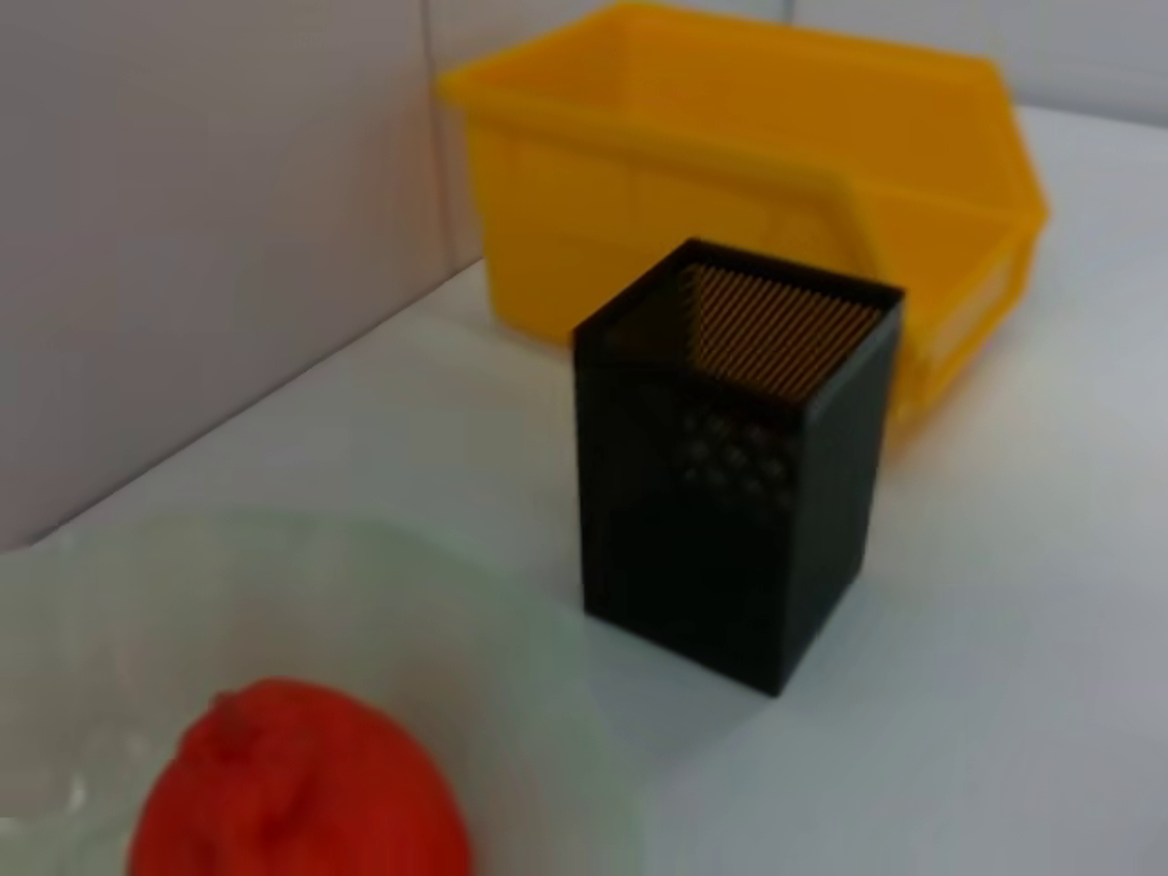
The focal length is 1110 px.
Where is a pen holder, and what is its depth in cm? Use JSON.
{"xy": [740, 466], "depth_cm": 29.9}
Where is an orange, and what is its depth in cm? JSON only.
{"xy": [291, 796], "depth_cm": 24.5}
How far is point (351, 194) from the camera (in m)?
0.494
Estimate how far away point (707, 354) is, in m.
0.373
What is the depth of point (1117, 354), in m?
0.499
